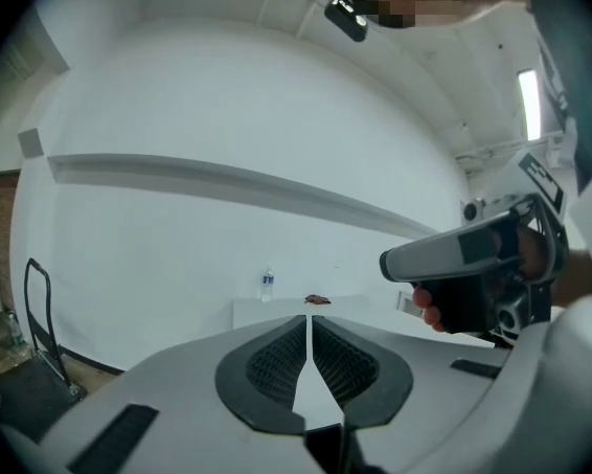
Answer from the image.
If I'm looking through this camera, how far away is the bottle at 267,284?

about 33.6 inches

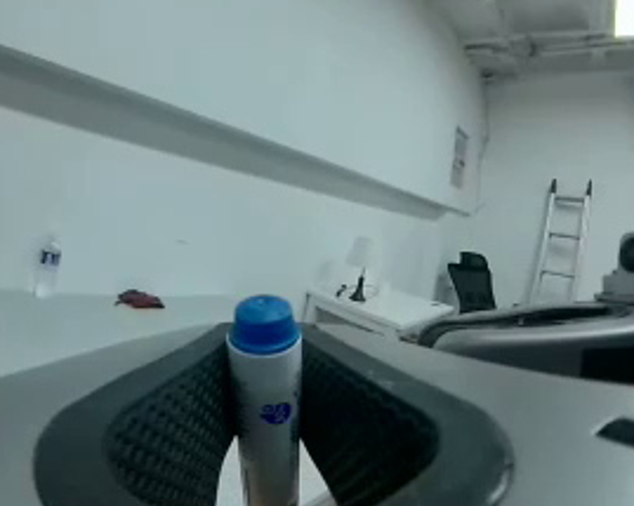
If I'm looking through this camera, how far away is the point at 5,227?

about 30.0 inches

